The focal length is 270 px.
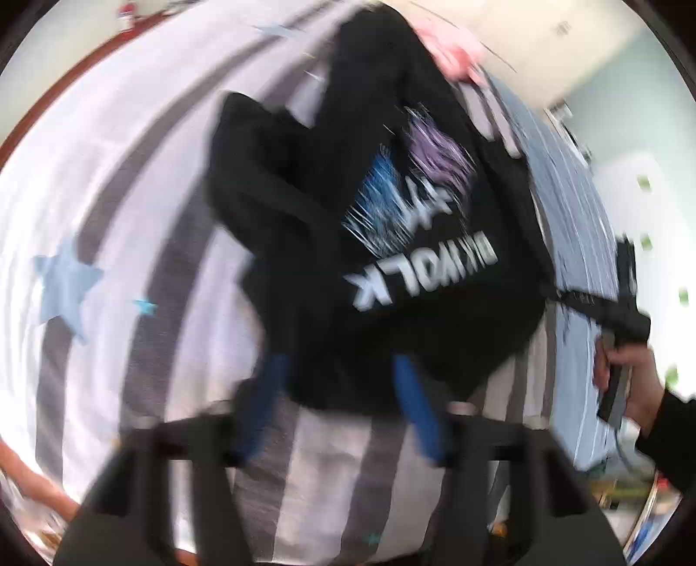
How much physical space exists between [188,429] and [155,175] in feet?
0.861

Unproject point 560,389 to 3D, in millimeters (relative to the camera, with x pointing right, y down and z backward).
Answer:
(301, 146, -254)

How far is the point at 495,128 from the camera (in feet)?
1.331

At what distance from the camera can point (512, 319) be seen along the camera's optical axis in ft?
0.774

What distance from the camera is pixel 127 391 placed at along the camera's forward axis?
15.1 centimetres

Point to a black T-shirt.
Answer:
(348, 209)

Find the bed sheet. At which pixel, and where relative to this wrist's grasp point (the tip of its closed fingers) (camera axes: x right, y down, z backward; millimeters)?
[130, 173], offset (-228, -153, -68)

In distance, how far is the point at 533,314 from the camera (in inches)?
9.63

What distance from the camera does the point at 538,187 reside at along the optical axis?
1.294 ft

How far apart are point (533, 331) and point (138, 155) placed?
0.490 metres

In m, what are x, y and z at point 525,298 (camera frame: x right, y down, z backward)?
(0.198, 0.015, -0.241)

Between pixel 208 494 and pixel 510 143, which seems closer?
pixel 208 494

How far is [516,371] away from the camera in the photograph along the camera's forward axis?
23.3 cm

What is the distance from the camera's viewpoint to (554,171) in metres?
0.493

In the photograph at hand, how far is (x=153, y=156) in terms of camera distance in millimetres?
213

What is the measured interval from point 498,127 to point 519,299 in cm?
41.0

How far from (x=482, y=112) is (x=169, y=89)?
57.3cm

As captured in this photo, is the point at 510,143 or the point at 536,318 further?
the point at 510,143

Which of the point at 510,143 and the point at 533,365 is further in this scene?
the point at 510,143
